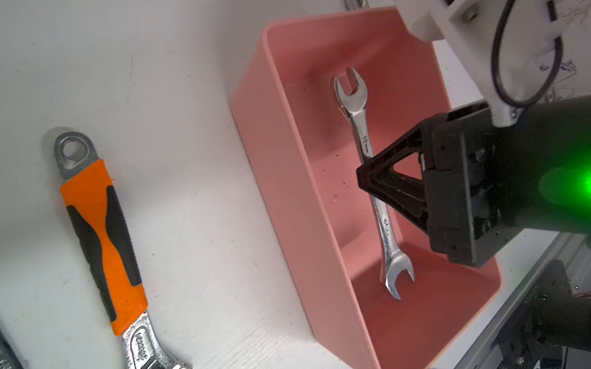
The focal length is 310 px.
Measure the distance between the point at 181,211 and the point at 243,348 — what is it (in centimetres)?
10.9

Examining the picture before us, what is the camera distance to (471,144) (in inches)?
6.17

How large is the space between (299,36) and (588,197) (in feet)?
0.558

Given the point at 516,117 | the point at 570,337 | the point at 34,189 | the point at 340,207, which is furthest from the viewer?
the point at 570,337

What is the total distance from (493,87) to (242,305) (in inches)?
7.98

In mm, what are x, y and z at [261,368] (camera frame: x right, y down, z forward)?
(-27, 136, 232)

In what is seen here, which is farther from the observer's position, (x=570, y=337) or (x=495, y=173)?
(x=570, y=337)

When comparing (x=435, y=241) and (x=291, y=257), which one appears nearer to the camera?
(x=435, y=241)

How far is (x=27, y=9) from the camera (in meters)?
0.193

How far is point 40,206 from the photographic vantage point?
0.585 feet

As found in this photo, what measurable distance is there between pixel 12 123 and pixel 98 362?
14.6 cm

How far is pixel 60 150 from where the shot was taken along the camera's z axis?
183mm

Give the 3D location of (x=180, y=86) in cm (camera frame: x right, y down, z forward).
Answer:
(-8.7, -6.9, 23.6)

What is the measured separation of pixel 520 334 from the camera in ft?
1.339

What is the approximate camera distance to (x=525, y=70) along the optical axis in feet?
0.513

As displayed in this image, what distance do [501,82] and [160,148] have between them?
20.5 centimetres

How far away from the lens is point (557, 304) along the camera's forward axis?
420mm

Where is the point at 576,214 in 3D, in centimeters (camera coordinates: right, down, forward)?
(11.9, 1.3, 13.8)

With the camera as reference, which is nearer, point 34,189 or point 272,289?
point 34,189

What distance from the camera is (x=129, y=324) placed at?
0.596ft

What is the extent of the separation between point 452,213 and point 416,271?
16.8cm

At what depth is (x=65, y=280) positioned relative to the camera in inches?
7.00

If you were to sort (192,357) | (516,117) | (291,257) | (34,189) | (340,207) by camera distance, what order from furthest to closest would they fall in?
1. (340,207)
2. (291,257)
3. (192,357)
4. (34,189)
5. (516,117)
